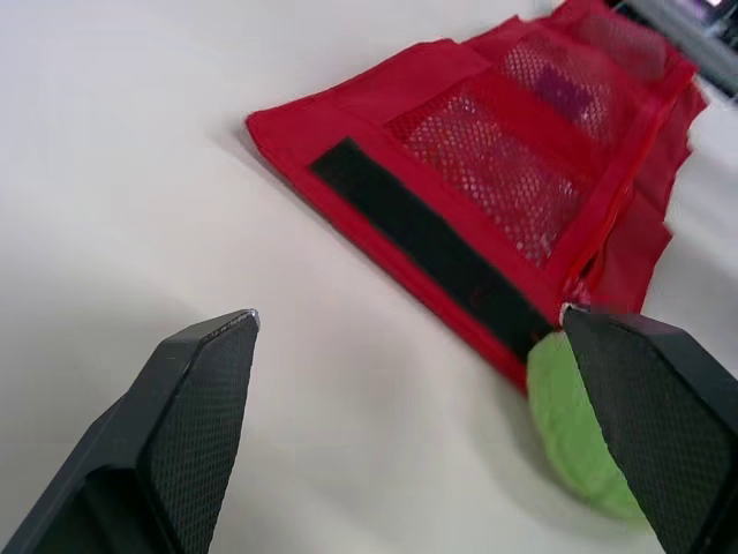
(1) Work out how far the spot at (362, 187) is from the camera's viewpoint.
Solution: 17.0 centimetres
(2) Work out how far the black strip near (427, 242) is from the camera's viewpoint.
Solution: 17.0 centimetres
(3) Which one is more distant from the lens: the spot at (646, 483) or the spot at (347, 312)?
Solution: the spot at (347, 312)
(4) Does the gap between the lens and the spot at (315, 152) exceed 40 centimetres?
Solution: no
(5) The spot at (458, 254) and the spot at (427, 87): which one is nearer to the camera?
Solution: the spot at (458, 254)
(6) From this vantage point, how far off is the spot at (385, 76)?
Solution: 21.5 centimetres
